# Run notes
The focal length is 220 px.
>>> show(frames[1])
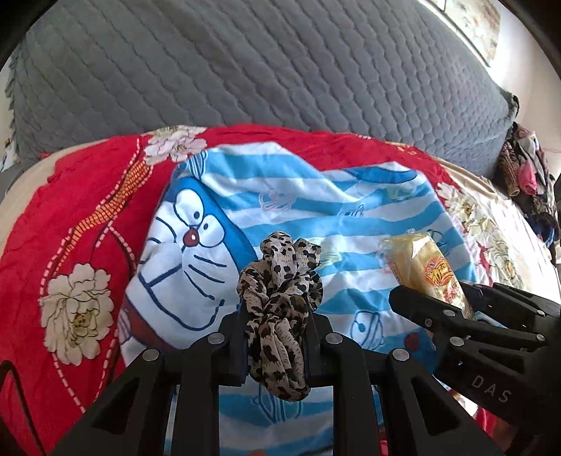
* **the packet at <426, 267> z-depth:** 11.4 cm
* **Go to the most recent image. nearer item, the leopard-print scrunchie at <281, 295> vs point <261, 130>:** The leopard-print scrunchie at <281, 295>
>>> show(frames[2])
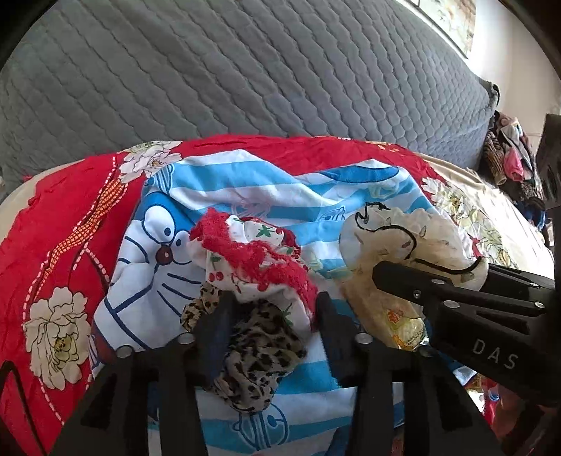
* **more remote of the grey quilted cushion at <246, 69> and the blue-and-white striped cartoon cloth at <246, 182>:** The grey quilted cushion
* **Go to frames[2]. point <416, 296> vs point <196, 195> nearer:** Point <416, 296>
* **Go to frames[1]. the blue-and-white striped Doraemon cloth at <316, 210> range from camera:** 21.7 cm
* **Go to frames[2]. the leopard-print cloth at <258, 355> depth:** 8.8 cm
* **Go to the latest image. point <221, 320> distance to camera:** 8.5 cm
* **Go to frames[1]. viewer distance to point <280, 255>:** 10.6 cm
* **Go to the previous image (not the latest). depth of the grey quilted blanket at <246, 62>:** 33.4 cm
